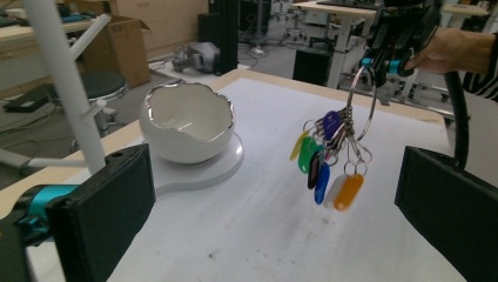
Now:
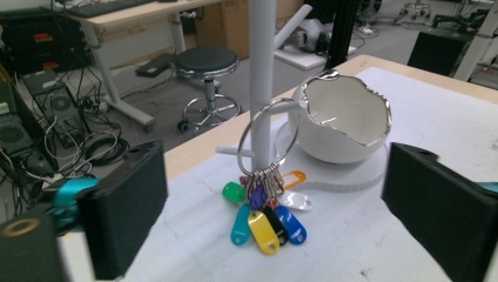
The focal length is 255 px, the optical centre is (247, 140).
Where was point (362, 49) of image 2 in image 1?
[255, 68]
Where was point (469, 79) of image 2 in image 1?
[337, 86]
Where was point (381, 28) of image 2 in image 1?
[270, 49]
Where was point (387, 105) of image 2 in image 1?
[231, 104]
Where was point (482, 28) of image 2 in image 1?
[337, 46]
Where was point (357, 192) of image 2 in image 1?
[214, 185]
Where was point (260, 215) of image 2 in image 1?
hidden
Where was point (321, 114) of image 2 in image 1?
[178, 121]
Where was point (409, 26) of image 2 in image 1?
[292, 46]
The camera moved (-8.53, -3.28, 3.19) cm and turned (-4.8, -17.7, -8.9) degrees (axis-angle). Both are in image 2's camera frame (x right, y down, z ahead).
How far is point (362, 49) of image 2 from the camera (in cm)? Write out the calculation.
In image 1: (255, 68)
Lens distortion: small
With the camera's turn undone = (255, 68) rotated by (4.8, 17.7, 8.9) degrees = (353, 47)
Disparity in x = 353 − 362 = -9 px, too small to triangulate
Depth ≈ 249.0 cm
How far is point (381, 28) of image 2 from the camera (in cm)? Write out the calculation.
In image 1: (270, 49)
Lens distortion: small
With the camera's turn undone = (270, 49) rotated by (4.8, 17.7, 8.9) degrees = (375, 26)
Disparity in x = 375 − 381 = -6 px, too small to triangulate
Depth ≈ 309.4 cm
